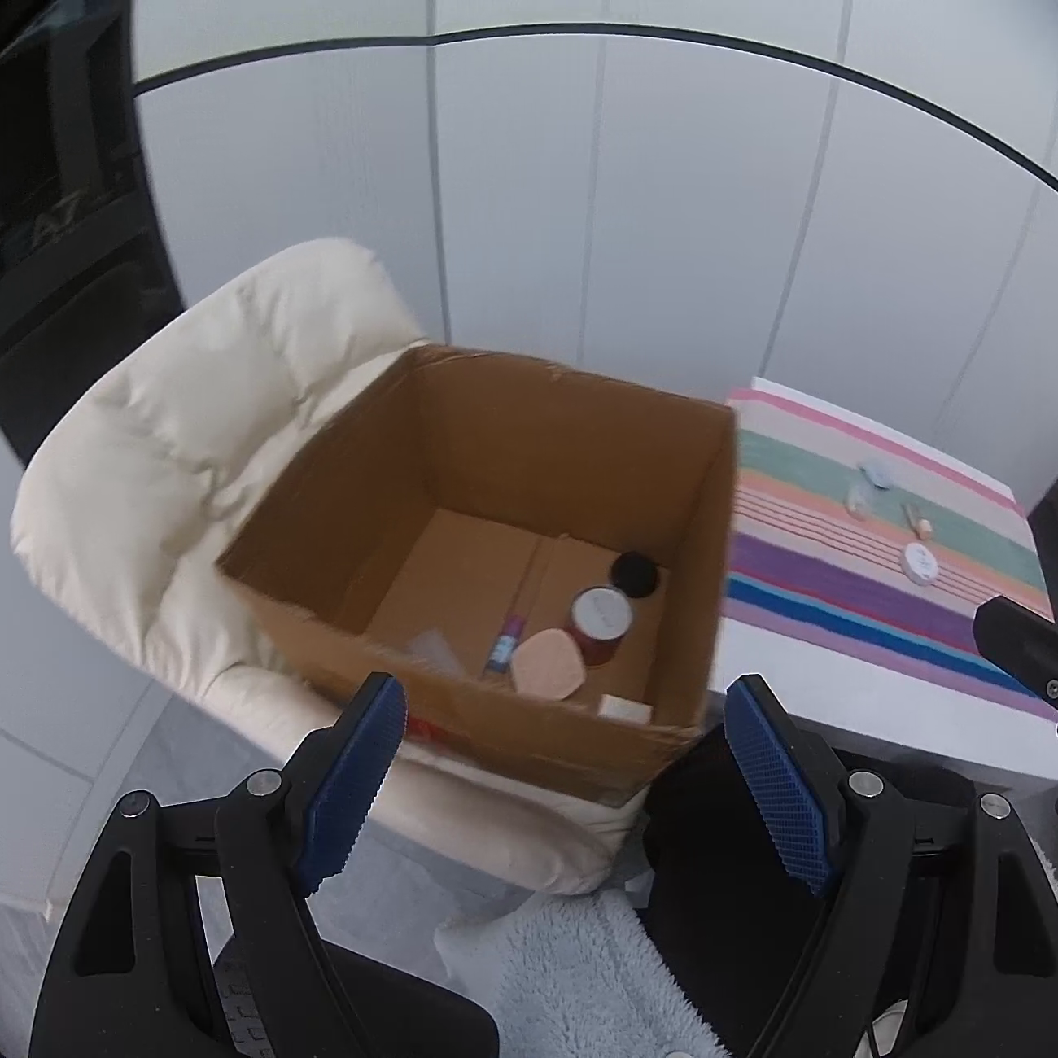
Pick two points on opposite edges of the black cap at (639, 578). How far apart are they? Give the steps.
Actual size ≈ 5.3 cm
Endpoints: (614, 560), (655, 590)
Apparent size = √((655 − 614)² + (590 − 560)²) = 51 px
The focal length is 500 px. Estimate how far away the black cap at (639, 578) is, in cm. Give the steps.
Depth = focal length × actual size ÷ apparent size = 500 × 5.3 ÷ 51 = 52.0 cm
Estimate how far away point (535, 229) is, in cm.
101.9
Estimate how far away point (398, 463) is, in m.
0.459
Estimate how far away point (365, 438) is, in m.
0.389
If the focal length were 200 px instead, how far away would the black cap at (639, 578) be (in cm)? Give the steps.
Depth = focal length × actual size ÷ apparent size = 200 × 5.3 ÷ 51 = 20.8 cm
